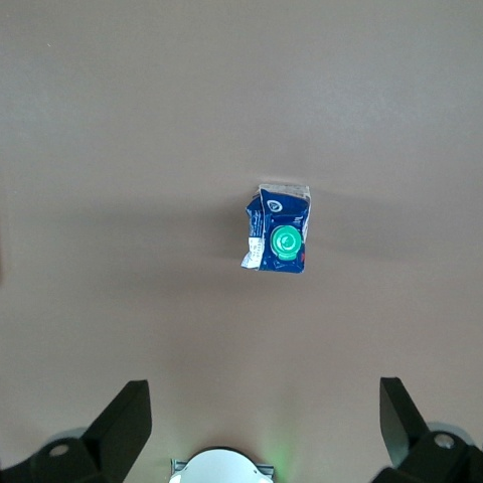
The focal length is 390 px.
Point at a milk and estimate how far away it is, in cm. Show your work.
Pixel: (280, 236)
Edge pixels: (250, 225), (306, 230)
Size in pixels = √((306 - 250)² + (230 - 225)²) = 56 px
Actual size ≈ 5.9 cm
Depth = focal length · actual size / size in pixels = 390 · 5.9 / 56 = 41.1 cm
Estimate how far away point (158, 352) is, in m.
0.657
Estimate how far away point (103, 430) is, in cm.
11.4
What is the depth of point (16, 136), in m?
0.578
